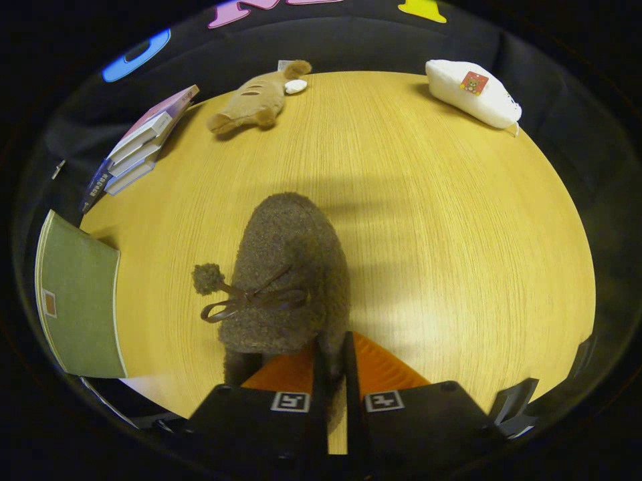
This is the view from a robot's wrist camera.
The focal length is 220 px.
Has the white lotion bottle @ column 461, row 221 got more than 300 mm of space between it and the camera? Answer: I can't spot any white lotion bottle.
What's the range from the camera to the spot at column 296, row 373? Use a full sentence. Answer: The depth of the spot at column 296, row 373 is 89 mm.
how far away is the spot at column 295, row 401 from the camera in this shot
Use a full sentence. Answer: The distance from the camera to the spot at column 295, row 401 is 59 mm.
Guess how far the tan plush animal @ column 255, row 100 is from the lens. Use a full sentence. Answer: From the lens, the tan plush animal @ column 255, row 100 is about 266 mm away.
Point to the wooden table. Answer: column 453, row 220
